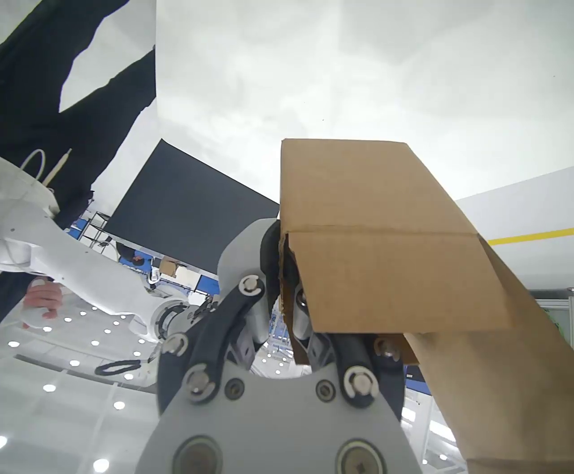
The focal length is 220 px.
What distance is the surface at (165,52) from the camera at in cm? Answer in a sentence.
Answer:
That's 31.7 cm.
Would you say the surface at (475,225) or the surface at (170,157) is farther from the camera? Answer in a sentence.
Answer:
That would be the surface at (475,225).
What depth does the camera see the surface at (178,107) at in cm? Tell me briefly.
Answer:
Somewhere near 42.1 cm.
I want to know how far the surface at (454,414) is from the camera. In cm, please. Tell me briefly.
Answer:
9.1 cm, roughly.
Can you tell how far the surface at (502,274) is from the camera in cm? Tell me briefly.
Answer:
About 8.6 cm.
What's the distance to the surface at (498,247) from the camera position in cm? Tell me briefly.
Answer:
Roughly 152.2 cm from the viewpoint.
